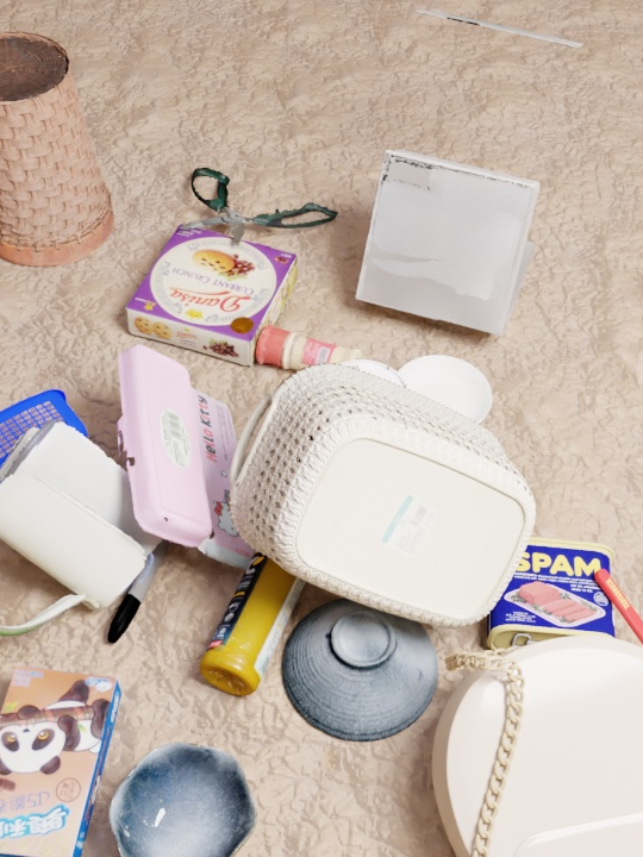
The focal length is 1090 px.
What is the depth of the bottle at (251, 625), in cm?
96.6
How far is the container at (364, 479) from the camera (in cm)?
91.2
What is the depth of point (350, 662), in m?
0.904
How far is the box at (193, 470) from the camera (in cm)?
100.4
